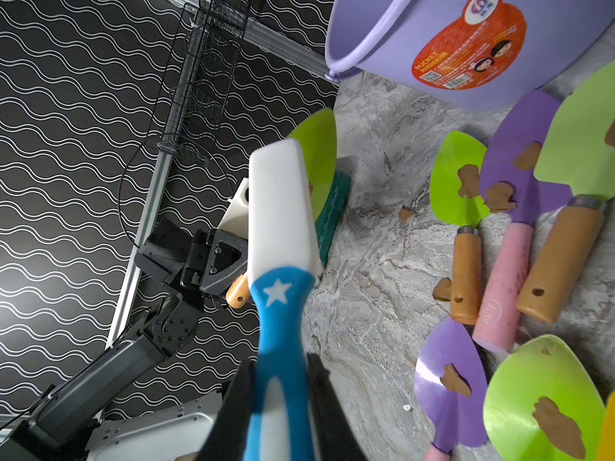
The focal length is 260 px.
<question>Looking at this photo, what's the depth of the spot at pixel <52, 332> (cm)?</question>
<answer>53.6 centimeters.</answer>
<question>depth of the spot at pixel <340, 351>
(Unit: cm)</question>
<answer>43.6 centimeters.</answer>
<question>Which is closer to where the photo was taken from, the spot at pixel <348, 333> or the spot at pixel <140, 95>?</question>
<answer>The spot at pixel <348, 333>.</answer>
